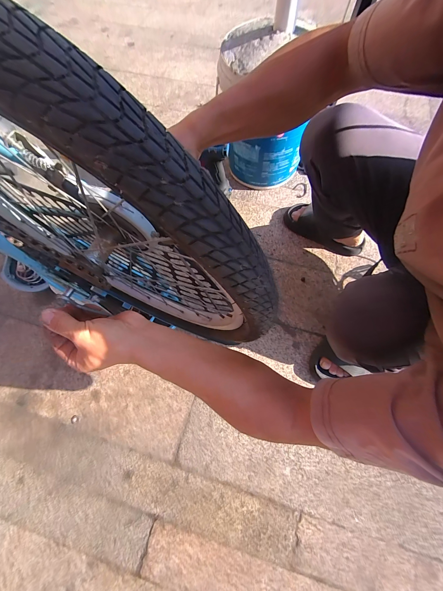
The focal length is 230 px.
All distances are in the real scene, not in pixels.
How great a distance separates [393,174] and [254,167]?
1.468 ft

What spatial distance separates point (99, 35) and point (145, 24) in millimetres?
282

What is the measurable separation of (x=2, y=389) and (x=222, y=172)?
83.2 cm

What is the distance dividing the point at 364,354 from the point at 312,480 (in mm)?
409

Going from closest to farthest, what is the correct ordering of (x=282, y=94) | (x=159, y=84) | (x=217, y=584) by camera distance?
(x=282, y=94) < (x=217, y=584) < (x=159, y=84)

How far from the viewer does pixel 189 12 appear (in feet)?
4.010

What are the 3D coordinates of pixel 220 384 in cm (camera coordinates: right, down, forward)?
(-0.1, 10.2, 26.9)

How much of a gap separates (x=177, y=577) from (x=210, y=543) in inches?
3.30

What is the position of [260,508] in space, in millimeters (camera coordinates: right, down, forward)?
(85, 464, 507)

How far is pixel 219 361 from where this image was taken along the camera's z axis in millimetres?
281

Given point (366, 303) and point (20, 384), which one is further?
point (20, 384)

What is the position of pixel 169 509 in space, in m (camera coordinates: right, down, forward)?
(-0.113, 0.468, 0.508)

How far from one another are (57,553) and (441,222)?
0.862m

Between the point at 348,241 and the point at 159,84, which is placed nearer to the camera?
the point at 348,241

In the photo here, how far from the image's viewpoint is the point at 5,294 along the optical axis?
2.254 ft

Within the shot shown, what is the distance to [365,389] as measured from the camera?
0.723ft

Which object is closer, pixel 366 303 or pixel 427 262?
pixel 427 262

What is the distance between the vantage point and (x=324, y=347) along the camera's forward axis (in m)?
0.617

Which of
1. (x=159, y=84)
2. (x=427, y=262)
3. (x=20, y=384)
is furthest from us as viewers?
(x=159, y=84)

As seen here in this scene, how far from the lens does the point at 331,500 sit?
0.504m

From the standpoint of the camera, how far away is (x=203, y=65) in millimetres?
1051

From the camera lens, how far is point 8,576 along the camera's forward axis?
1.556ft

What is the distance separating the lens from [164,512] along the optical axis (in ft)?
1.660
